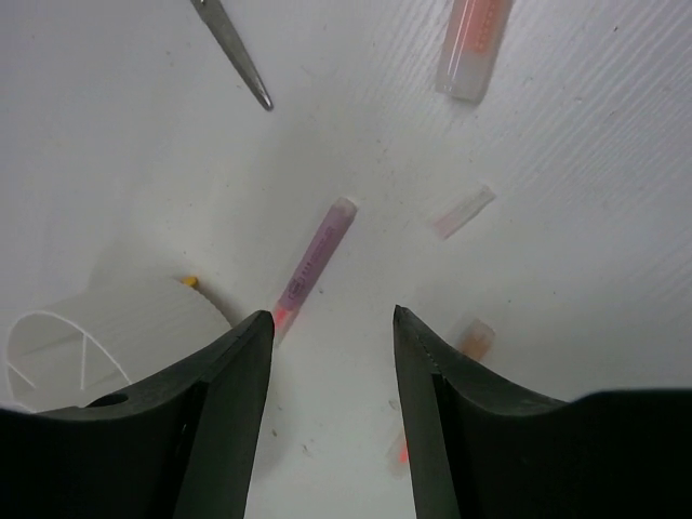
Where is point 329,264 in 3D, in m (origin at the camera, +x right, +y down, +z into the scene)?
(-0.011, 0.001, 0.254)

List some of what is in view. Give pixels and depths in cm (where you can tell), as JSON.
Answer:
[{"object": "small clear cap", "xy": [463, 211]}, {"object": "purple-pink pen", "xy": [314, 260], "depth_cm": 25.7}, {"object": "scissor blade", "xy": [233, 49], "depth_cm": 24.0}]

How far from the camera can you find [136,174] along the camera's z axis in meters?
0.31

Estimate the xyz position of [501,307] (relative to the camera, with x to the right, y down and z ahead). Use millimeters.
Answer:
(77, 23, 214)

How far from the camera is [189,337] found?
0.821ft

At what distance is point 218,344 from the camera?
0.355 feet

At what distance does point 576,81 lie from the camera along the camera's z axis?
0.569 feet

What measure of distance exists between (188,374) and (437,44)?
17.8cm

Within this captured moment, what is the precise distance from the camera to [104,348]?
0.705 feet

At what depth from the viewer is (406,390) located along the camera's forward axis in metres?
0.12

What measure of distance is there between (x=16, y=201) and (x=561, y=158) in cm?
44.9

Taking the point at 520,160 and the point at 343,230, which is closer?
the point at 520,160

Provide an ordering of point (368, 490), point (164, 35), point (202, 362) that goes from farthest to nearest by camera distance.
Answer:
1. point (368, 490)
2. point (164, 35)
3. point (202, 362)

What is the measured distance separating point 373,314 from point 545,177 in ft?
0.38

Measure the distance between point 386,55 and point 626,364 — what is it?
0.18 metres

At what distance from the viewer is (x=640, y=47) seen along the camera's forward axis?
16.2 cm

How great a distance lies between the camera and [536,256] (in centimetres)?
20.0

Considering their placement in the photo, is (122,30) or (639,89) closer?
(639,89)
